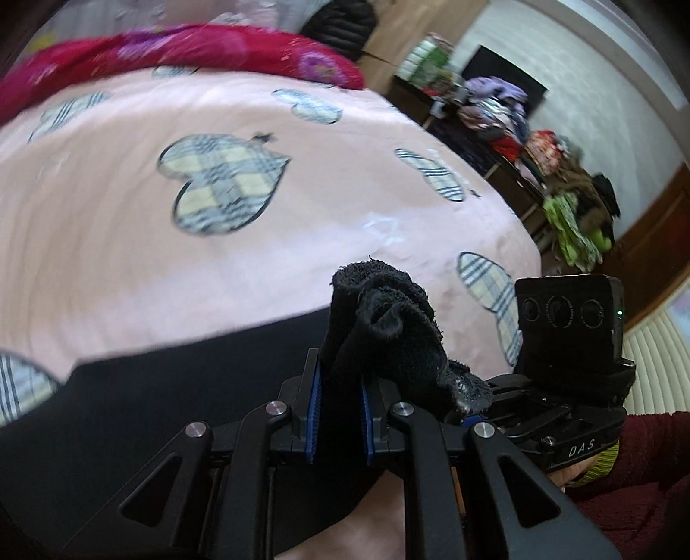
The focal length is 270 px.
What's the depth of the pink bedspread at (130, 267) in this frame in cm? Reply in plain English.

From the viewpoint of this photo, the pink bedspread at (130, 267) is 17.7 cm away.

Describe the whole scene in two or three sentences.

A black two-jaw gripper is pinching a bunched dark cloth above a bed with a pale pink cover patterned with plaid hearts. A bright red and pink rolled-up cover lies along the far side of the bed. In the background on the right, clothes are piled up near a wall and a brown door.

Distance from the point at (400, 187) to the point at (145, 434) in cm? Reply in plain English.

The distance from the point at (145, 434) to the point at (400, 187) is 49.7 cm.

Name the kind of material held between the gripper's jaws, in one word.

Fabric

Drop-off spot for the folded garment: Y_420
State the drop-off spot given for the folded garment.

Y_420

which of the point at (145, 434) and the point at (400, 187) does the camera see from farther away
Reply in plain English.

Comparing how far the point at (145, 434) and the point at (400, 187) are from the camera, the farther is the point at (400, 187).

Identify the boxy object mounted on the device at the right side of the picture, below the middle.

A black device with three round lenses

